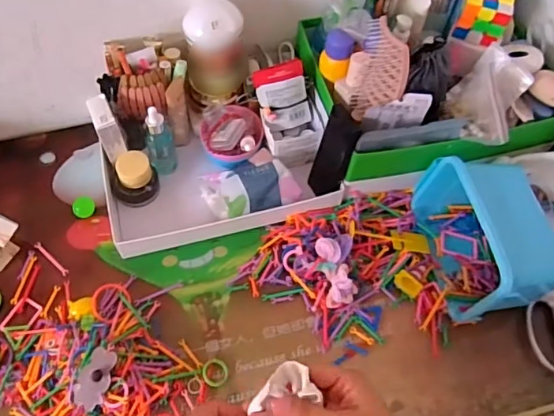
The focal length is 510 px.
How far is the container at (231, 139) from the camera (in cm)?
71.6
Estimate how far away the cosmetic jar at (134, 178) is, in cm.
70.1
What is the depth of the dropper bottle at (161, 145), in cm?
69.2
